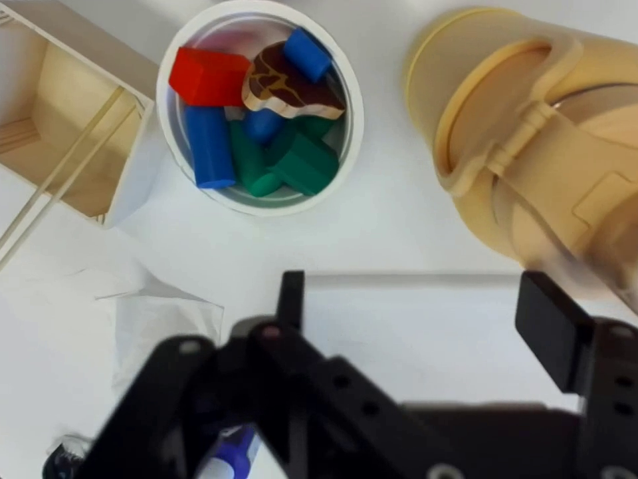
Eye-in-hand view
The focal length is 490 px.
The estimated depth of the beige bottle at 583,163 from the camera is 16.2 centimeters.
Pixel 343,195 sits 41.4 centimeters from the camera.
In the real scene, pixel 534,347 and the beige bottle at 583,163 are separated by 6.4 centimeters, point to point.
When pixel 164,217 and pixel 397,185 are compared by camera distance, the farther is pixel 164,217.
